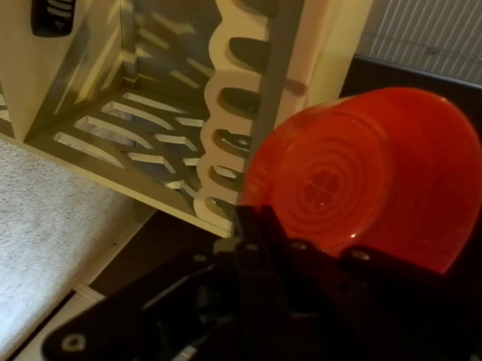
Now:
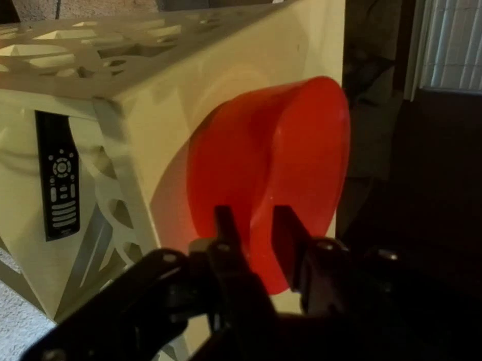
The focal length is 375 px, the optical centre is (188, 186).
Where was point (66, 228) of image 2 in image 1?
[60, 20]
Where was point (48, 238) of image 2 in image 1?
[36, 28]
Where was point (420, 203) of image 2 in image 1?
hidden
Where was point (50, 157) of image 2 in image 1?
out of view
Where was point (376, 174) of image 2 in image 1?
hidden
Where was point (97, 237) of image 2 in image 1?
[81, 58]
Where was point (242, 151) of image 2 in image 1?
moved
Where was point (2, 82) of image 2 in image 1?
out of view
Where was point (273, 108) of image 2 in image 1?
moved
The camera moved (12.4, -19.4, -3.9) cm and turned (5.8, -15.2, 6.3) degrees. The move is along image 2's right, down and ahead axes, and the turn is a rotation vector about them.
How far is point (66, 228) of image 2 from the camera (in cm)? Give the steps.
Same point in image 1: (60, 20)
Lens distortion: small
Corrected for the turn = (60, 20) rotated by (-5.8, 15.2, -6.3) degrees = (153, 80)
Shift in y = 80 - 228 = -148 px
Pixels from centre = 80 - 186 = -106 px
Depth = (focal length * move down - pixels from centre * move ahead) / shift = (375 * (-19.4) - (-106) * (-3.9)) / (-148) = (-7275 - 413.4) / (-148) = -7688.4 / (-148) = 51.9 cm
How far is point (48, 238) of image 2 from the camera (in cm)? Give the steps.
Same point in image 1: (36, 28)
Lens distortion: small
Corrected for the turn = (36, 28) rotated by (-5.8, 15.2, -6.3) degrees = (133, 91)
Shift in y = 91 - 238 = -147 px
Pixels from centre = 91 - 186 = -95 px
Depth = (focal length * move down - pixels from centre * move ahead) / shift = (375 * (-19.4) - (-95) * (-3.9)) / (-147) = (-7275 - 370.5) / (-147) = -7645.5 / (-147) = 52.0 cm
